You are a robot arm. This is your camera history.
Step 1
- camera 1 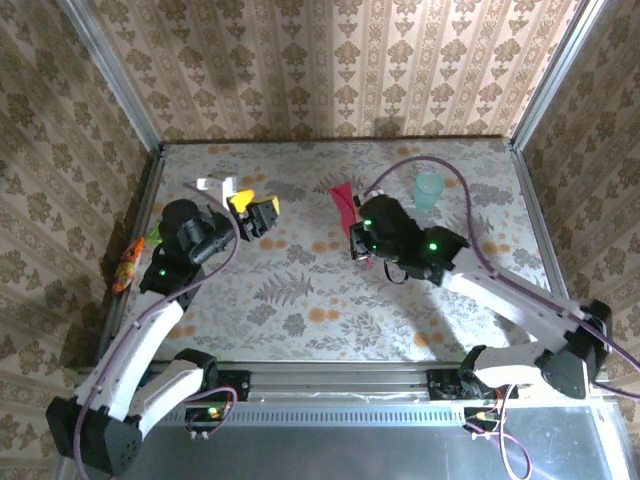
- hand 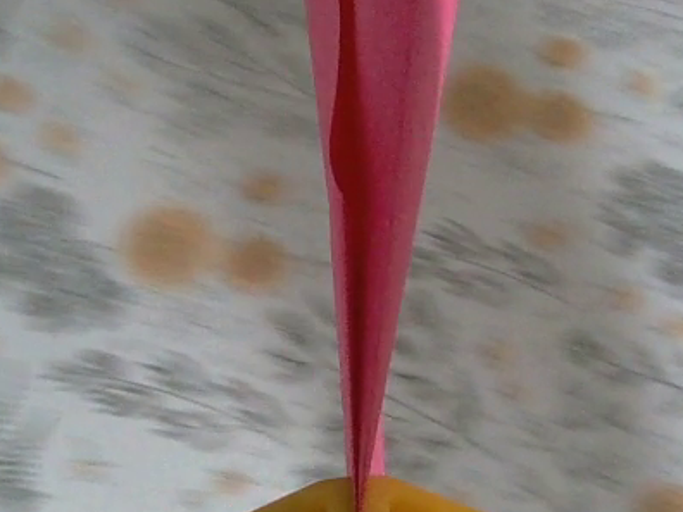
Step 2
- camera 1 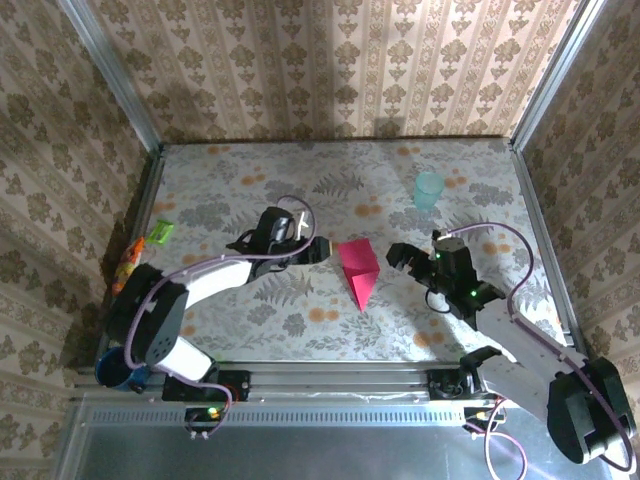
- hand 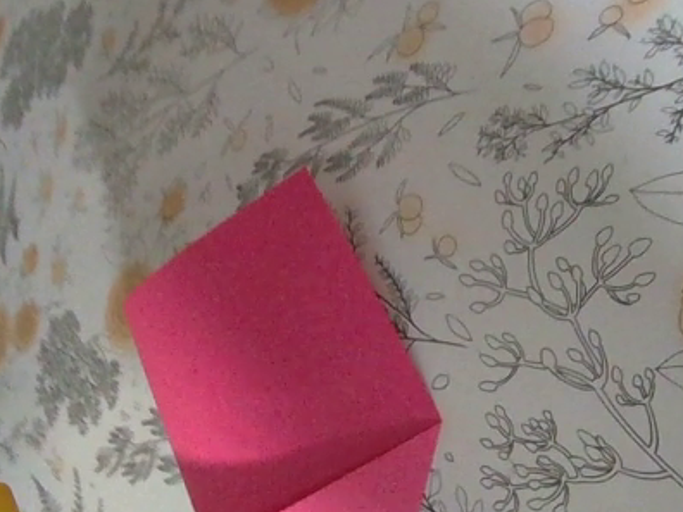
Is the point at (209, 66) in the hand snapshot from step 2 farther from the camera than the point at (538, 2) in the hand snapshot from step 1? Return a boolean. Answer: False
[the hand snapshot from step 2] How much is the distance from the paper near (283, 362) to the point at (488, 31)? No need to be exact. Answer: 13 cm.
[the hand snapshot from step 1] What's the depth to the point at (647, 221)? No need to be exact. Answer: 33 cm.
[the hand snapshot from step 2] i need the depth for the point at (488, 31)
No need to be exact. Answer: 21 cm.
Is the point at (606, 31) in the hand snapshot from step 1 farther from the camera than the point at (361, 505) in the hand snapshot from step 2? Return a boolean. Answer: True
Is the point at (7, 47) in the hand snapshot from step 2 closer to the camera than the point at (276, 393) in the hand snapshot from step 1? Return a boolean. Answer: False
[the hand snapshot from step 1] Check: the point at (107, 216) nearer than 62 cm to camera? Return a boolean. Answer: True
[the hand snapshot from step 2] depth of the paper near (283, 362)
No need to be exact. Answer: 22 cm.
